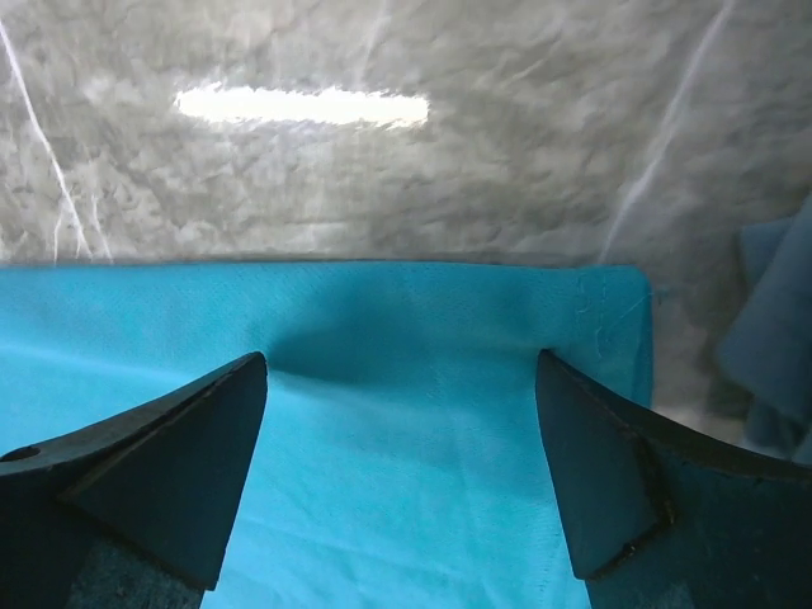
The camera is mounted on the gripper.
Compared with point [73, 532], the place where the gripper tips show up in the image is higher.
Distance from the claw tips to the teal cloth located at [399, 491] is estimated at 5.7 centimeters.
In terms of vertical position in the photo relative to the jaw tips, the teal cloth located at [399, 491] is further down.
